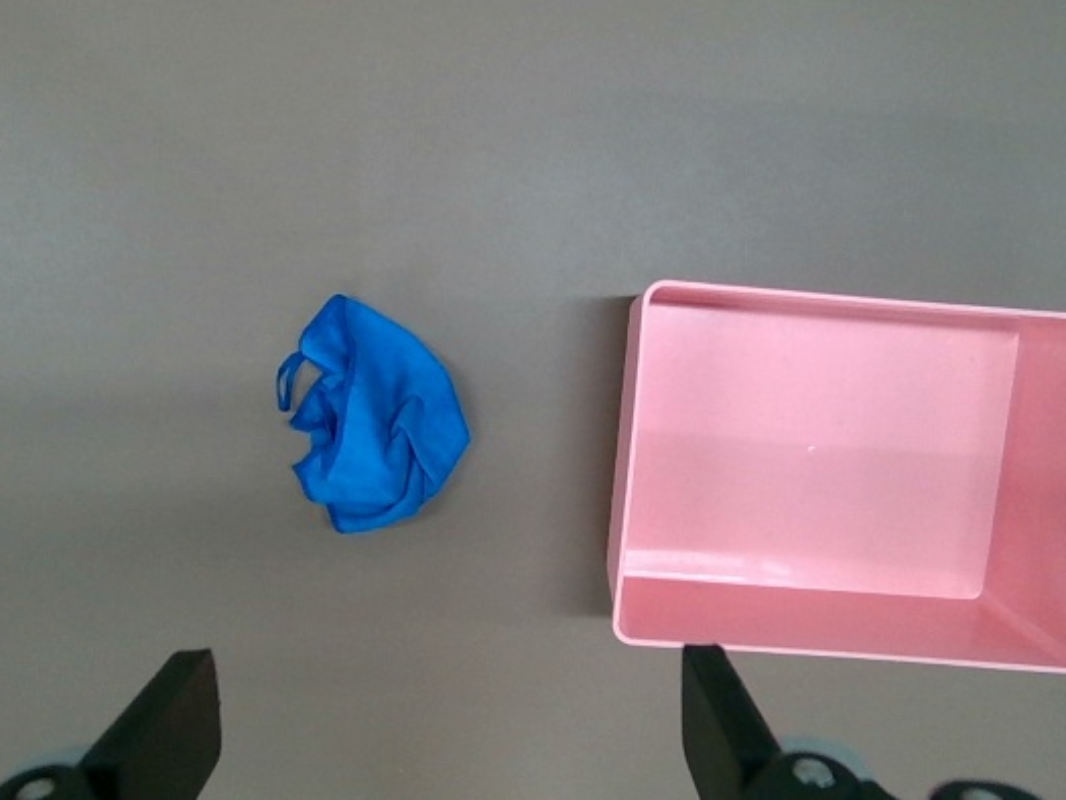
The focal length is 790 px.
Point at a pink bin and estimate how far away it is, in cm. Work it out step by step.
Position in the image: (865, 478)
Edges: (856, 657), (884, 301)
Apparent size = √((884 - 856)² + (657 - 301)²) = 357 px
Actual size ≈ 25.7 cm
Depth = focal length · actual size / apparent size = 790 · 25.7 / 357 = 56.9 cm
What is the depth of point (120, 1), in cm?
57.4
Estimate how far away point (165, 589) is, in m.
0.623
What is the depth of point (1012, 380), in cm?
60.5
